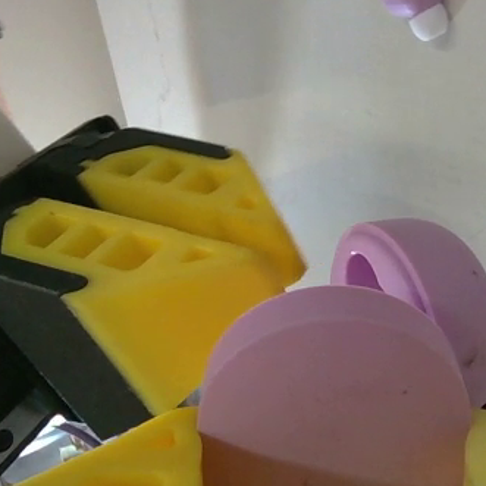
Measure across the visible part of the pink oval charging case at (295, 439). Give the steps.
True size: about 3.6 cm
Edge pixels: (203, 439), (464, 439)
Apparent size = 464 - 203 = 261 px
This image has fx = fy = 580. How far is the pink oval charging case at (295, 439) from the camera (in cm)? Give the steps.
Depth = focal length * true size / apparent size = 580 * 3.6 / 261 = 8.0 cm
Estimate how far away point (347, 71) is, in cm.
24.8
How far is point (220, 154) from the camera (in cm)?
15.0
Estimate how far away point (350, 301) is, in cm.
7.8
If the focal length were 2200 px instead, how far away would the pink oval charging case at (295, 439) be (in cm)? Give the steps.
Depth = focal length * true size / apparent size = 2200 * 3.6 / 261 = 30.3 cm
